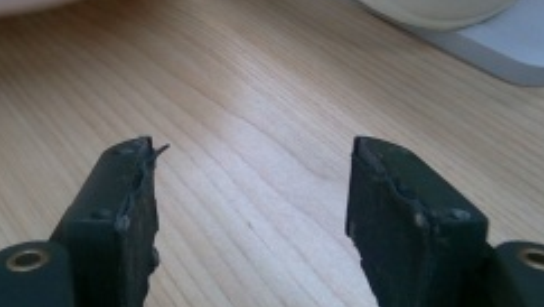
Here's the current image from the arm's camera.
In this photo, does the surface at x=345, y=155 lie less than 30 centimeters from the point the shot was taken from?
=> yes
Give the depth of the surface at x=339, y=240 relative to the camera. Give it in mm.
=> 180 millimeters
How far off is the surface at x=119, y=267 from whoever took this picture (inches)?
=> 2.8 inches
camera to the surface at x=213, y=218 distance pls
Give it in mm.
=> 187 millimeters
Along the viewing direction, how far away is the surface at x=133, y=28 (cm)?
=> 24.0 centimeters
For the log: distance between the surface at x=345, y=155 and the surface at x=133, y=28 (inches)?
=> 5.0 inches
